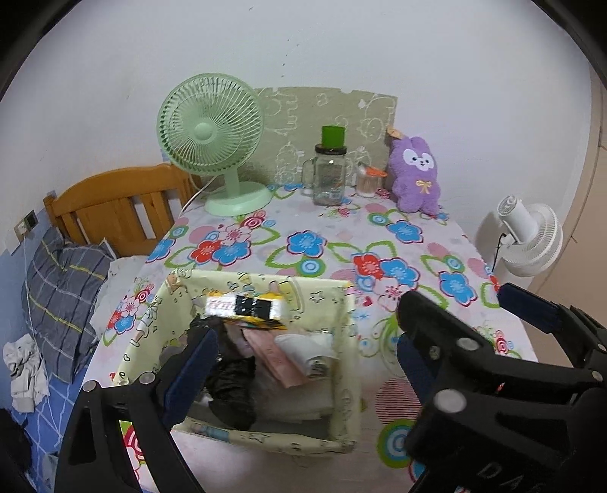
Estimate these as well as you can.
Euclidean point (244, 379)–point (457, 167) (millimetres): 790
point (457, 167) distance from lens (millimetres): 585
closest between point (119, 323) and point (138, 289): point (119, 323)
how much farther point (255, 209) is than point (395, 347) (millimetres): 260
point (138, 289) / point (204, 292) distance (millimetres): 204
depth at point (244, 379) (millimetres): 170
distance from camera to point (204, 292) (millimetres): 243
